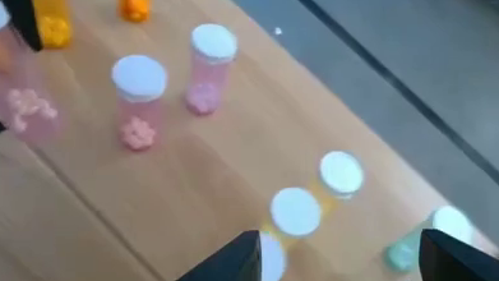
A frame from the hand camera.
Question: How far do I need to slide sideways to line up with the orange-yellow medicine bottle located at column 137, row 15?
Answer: 5.4 inches left.

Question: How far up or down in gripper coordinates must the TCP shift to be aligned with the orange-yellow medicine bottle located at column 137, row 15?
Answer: 2.3 inches up.

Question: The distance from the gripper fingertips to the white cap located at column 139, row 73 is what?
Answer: 6.4 inches.

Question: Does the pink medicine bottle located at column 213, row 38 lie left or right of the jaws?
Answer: Left.

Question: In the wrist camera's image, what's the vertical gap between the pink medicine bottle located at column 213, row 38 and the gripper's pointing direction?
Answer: 1.8 inches up.

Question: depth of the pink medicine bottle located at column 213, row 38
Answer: 9.7 inches.

